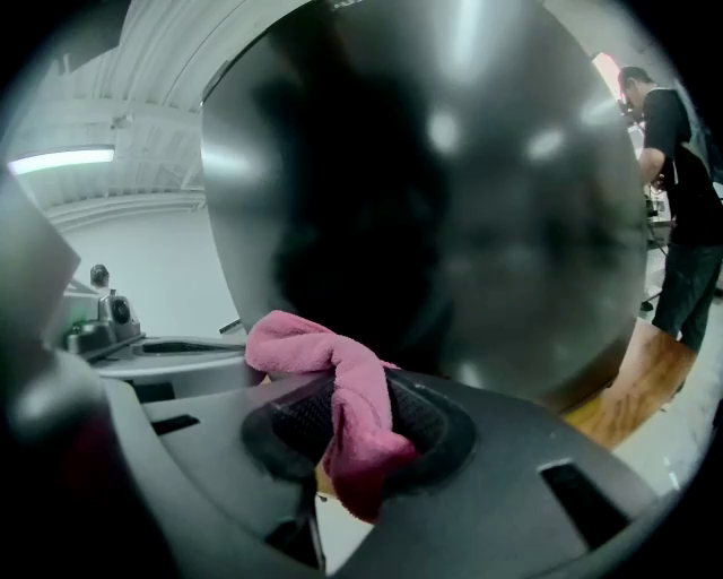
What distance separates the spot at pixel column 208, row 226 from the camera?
roughly 247.1 cm

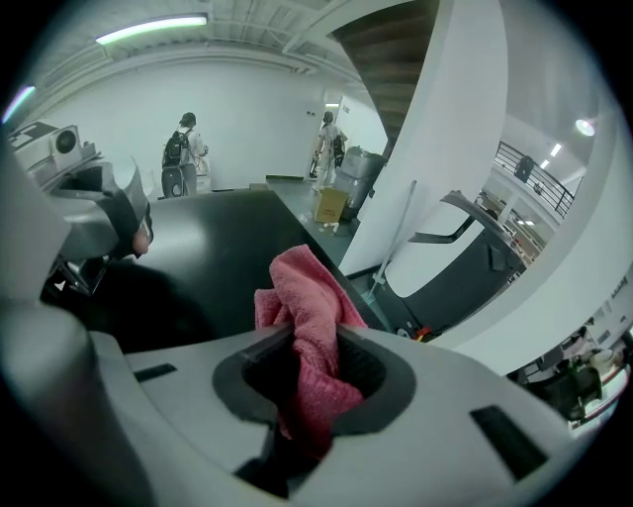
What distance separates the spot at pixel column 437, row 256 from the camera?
roughly 82.7 cm

